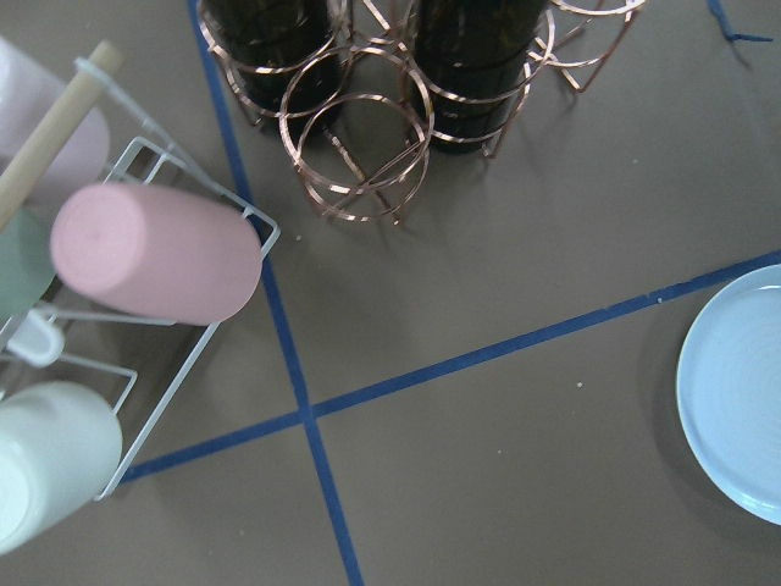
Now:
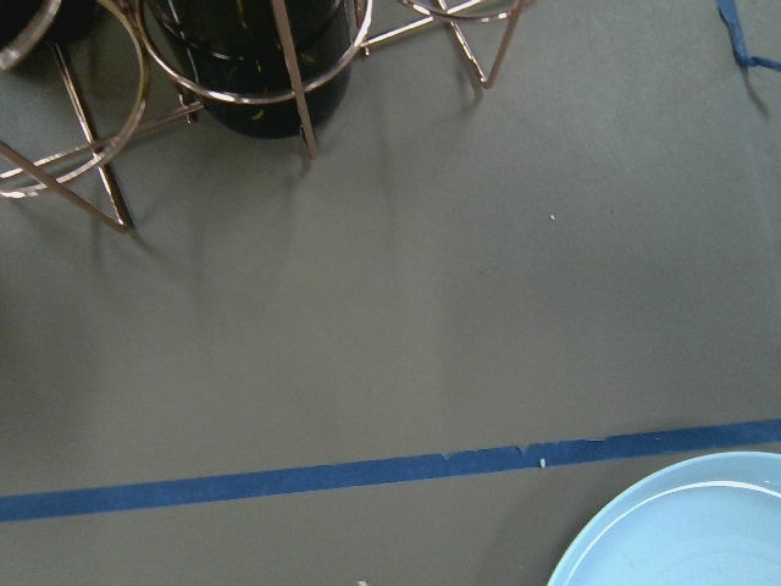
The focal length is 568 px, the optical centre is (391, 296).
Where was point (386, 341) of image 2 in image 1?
[557, 254]
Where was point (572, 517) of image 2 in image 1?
[682, 325]
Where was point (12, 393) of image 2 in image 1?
[365, 328]
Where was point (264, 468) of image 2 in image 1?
[510, 336]
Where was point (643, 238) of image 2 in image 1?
[690, 161]
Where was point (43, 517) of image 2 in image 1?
[402, 386]
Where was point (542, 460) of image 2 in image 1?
[659, 299]
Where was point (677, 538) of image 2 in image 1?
[742, 324]
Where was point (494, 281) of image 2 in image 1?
[610, 206]
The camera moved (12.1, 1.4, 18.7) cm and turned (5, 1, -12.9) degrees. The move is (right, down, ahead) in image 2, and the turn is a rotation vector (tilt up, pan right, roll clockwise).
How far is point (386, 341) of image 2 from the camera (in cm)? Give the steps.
Match in image 1: (557, 254)
Lens distortion: small
Corrected for the turn = (557, 254) rotated by (-5, -1, 12.9) degrees = (546, 340)
Shift in x = 546 − 386 = 160 px
Pixels from centre = 546 − 391 = 155 px
Depth = (focal length × move right − pixels from centre × move ahead) ÷ shift = (568 × 12.1 − 155 × 18.7) ÷ 160 = (6872.8 − 2898.5) ÷ 160 = 3974.3 ÷ 160 = 24.8 cm
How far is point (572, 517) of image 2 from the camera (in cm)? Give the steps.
Match in image 1: (682, 325)
Lens distortion: small
Corrected for the turn = (682, 325) rotated by (-5, -1, 12.9) degrees = (654, 438)
Shift in x = 654 − 572 = 82 px
Pixels from centre = 654 − 391 = 263 px
Depth = (focal length × move right − pixels from centre × move ahead) ÷ shift = (568 × 12.1 − 263 × 18.7) ÷ 82 = (6872.8 − 4918.1) ÷ 82 = 1954.7 ÷ 82 = 23.8 cm
